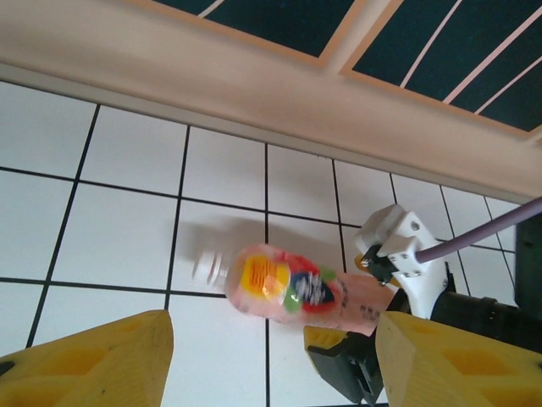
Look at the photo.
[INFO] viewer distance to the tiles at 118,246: 12 inches.
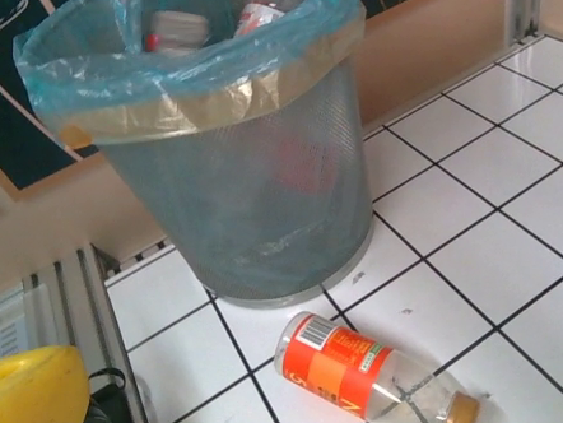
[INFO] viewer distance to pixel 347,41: 14 inches.
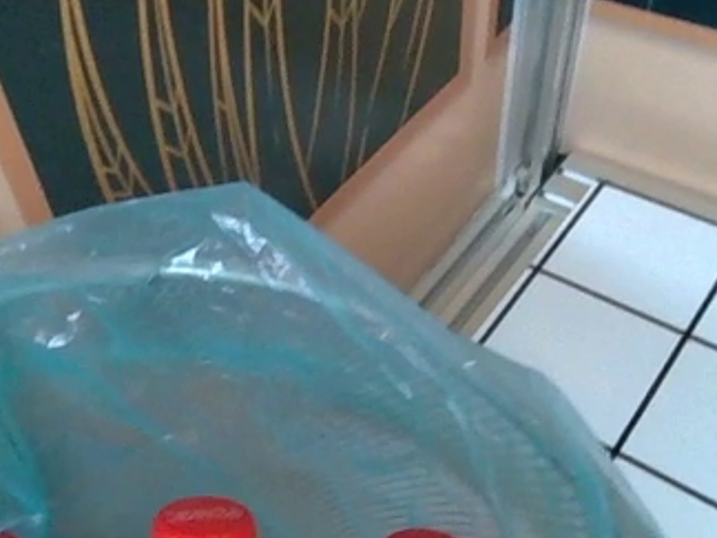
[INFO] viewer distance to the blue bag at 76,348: 10 inches.
